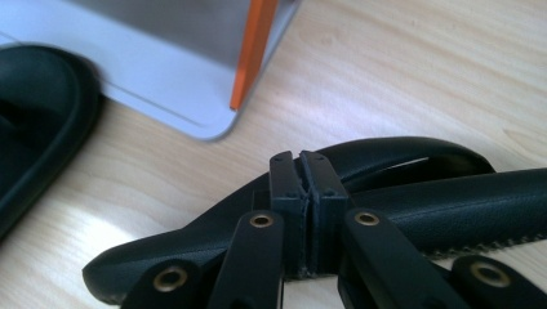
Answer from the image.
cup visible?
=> no
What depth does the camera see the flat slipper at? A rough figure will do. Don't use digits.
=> twenty centimetres
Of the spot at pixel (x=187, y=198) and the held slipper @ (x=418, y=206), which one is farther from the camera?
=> the spot at pixel (x=187, y=198)
